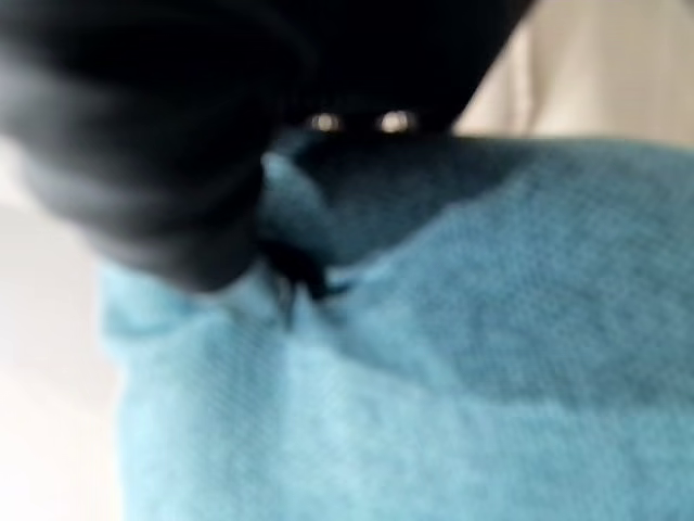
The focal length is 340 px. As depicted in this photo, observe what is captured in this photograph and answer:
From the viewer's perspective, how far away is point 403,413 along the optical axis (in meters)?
0.096

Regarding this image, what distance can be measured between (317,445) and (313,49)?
0.099 meters

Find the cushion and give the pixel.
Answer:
(434, 359)

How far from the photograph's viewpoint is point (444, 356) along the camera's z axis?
8.9 cm

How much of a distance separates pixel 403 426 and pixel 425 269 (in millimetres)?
44

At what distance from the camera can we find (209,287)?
86mm

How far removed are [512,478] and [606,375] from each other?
0.119ft

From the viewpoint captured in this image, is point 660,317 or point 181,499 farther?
point 181,499

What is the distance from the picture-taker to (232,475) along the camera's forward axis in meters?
0.103

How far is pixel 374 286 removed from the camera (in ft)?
0.308

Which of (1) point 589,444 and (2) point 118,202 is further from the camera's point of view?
(1) point 589,444

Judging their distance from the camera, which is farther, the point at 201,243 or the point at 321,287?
the point at 321,287

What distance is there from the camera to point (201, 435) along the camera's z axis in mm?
104

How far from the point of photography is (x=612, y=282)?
8.2cm

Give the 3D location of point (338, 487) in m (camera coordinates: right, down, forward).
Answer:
(0.002, 0.061, 0.100)

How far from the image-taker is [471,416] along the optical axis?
9.1cm

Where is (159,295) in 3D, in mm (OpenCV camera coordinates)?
(-54, 6, 109)
